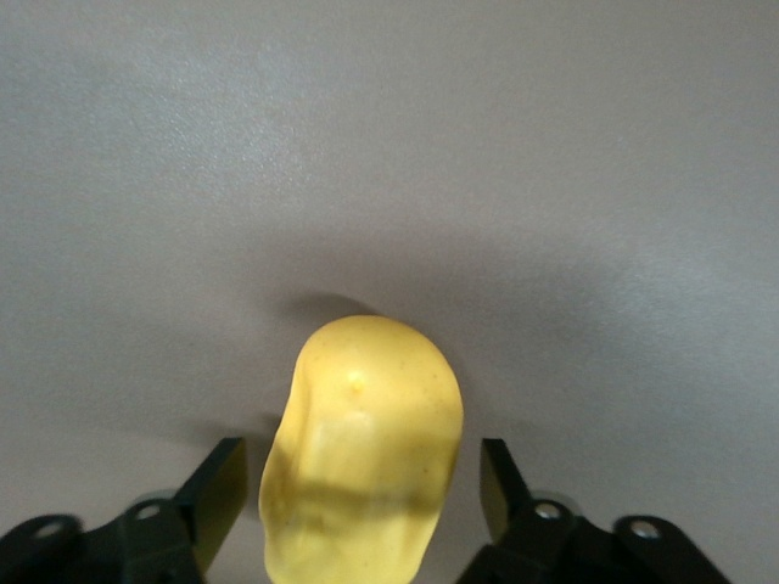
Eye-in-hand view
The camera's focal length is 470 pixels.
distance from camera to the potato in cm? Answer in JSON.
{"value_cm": 12.0}
